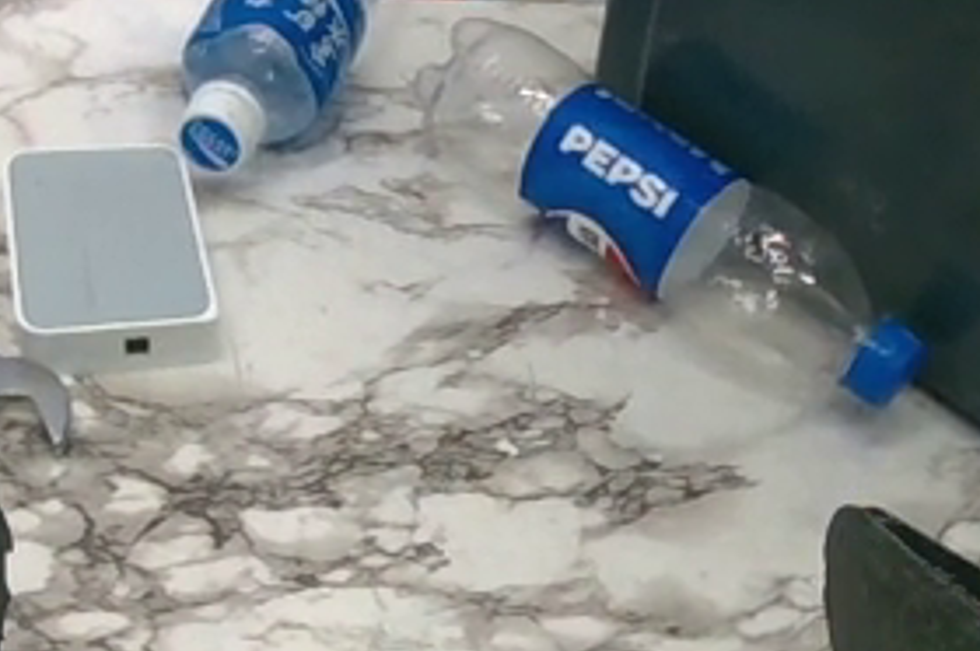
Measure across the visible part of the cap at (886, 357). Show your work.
Physical span ≈ 3.1 cm
Opposite edges: (863, 401), (904, 327)
Span in pixels = sqrt((904 - 863)^2 + (401 - 327)^2) = 85 px
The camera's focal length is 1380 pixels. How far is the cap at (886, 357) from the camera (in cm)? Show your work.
Distance from the camera = focal length * physical span / span in pixels = 1380 * 3.1 / 85 = 50.3 cm
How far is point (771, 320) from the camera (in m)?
0.522
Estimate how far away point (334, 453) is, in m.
0.481
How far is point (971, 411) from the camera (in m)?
0.530
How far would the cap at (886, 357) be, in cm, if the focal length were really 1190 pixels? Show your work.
Distance from the camera = focal length * physical span / span in pixels = 1190 * 3.1 / 85 = 43.4 cm
